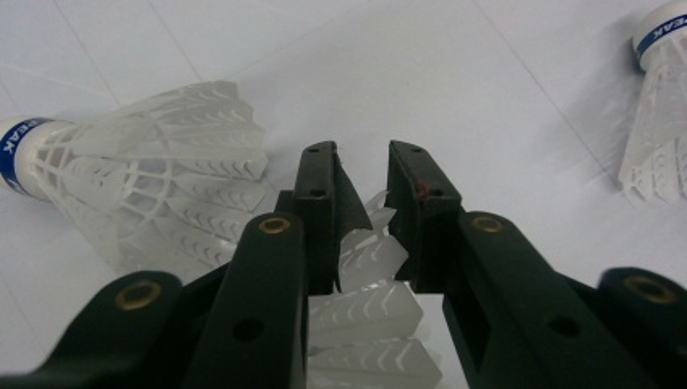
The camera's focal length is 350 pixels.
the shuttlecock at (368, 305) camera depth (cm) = 7.2
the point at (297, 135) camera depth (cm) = 13.8
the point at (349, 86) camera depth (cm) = 14.4
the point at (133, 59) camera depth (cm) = 13.6
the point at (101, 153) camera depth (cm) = 7.8
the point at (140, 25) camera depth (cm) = 13.8
